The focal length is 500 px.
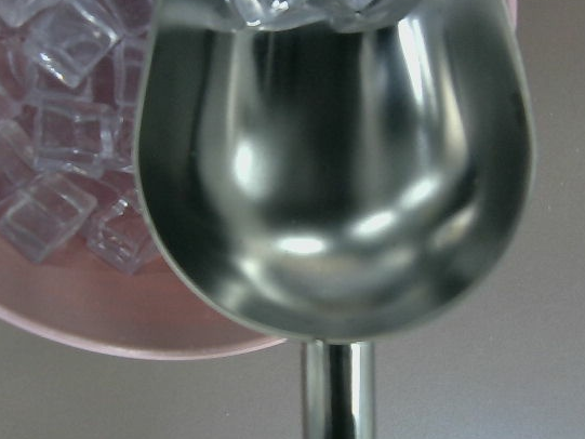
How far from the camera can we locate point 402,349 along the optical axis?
0.277 meters

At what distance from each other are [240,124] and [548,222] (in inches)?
7.98

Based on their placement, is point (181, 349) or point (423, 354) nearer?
point (181, 349)

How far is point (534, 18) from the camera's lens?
248mm

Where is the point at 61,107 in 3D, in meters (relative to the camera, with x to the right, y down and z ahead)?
(-0.080, -0.039, 0.173)

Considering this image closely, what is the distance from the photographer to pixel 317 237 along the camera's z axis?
0.143m

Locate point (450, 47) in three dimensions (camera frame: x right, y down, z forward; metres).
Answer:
(0.046, -0.051, 0.147)

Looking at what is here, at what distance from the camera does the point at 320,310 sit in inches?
5.09

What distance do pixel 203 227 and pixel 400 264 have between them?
56 millimetres

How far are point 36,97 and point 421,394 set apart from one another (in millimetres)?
242

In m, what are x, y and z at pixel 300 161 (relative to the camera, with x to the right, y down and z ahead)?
(0.002, -0.017, 0.147)

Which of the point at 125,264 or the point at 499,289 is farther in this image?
the point at 499,289

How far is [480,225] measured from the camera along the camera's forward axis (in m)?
0.143

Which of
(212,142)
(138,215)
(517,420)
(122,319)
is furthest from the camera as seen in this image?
(517,420)

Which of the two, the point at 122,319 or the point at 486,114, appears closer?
the point at 486,114

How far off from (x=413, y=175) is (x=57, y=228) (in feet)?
0.407

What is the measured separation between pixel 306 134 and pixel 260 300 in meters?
0.051

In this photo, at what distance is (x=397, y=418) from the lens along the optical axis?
0.938ft

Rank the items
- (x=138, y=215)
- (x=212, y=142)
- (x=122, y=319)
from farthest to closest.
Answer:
(x=138, y=215)
(x=122, y=319)
(x=212, y=142)

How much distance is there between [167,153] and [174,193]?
11 mm

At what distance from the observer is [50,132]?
17.4 centimetres

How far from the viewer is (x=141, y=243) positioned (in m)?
0.194

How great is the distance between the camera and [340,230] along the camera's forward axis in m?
0.144
